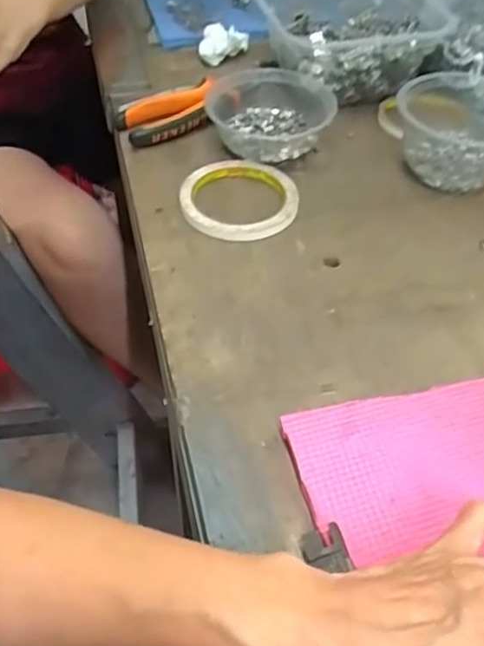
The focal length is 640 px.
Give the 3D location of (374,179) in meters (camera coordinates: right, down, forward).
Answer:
(0.119, -0.129, 0.577)

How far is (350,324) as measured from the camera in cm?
45.4

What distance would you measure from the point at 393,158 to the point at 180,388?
318mm

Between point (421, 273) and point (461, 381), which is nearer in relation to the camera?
point (461, 381)

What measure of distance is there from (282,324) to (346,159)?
225mm

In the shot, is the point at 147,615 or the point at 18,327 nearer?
the point at 147,615

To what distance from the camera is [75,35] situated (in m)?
0.837

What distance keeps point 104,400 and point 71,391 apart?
0.050 meters

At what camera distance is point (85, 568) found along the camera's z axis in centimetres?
28.4

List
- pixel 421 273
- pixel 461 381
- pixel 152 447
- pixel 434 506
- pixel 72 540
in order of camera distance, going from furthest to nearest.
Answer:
pixel 152 447, pixel 421 273, pixel 461 381, pixel 434 506, pixel 72 540

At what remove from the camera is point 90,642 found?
28.3cm

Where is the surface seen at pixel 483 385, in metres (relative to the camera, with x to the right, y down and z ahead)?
(0.151, 0.039, 0.404)

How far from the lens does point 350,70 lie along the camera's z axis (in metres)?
0.610

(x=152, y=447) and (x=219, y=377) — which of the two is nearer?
(x=219, y=377)

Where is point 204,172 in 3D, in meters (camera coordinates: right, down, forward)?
(-0.033, -0.130, 0.551)

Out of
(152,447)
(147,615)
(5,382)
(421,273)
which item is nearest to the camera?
(147,615)

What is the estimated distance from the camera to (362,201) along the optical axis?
0.554 metres

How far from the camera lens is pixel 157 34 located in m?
0.725

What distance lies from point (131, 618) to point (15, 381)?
36.77 inches

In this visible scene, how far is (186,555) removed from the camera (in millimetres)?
288

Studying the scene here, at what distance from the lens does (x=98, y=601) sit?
0.273 metres

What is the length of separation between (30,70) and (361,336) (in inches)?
24.79

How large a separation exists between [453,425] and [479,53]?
0.417 metres
